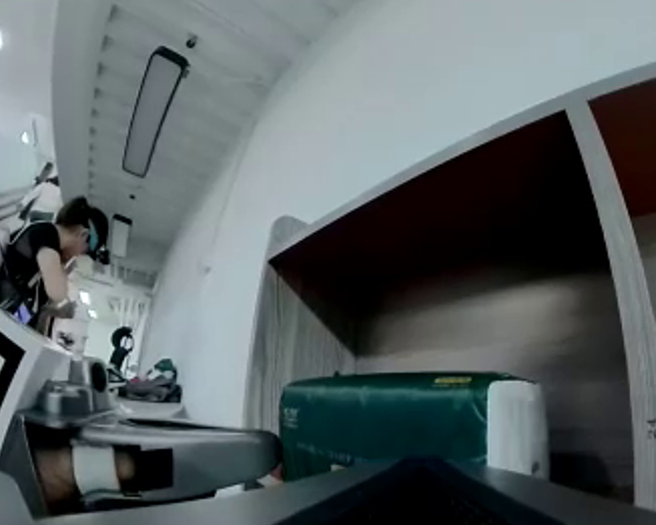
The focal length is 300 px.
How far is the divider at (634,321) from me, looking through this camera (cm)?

Approx. 6.3 cm

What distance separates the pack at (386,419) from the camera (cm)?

Approx. 12.8 cm

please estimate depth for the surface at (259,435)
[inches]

Approx. 5.8 in

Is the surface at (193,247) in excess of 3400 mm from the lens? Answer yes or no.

No

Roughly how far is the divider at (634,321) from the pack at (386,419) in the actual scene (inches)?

Approx. 4.4 in

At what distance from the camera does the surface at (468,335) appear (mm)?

Approx. 253 mm

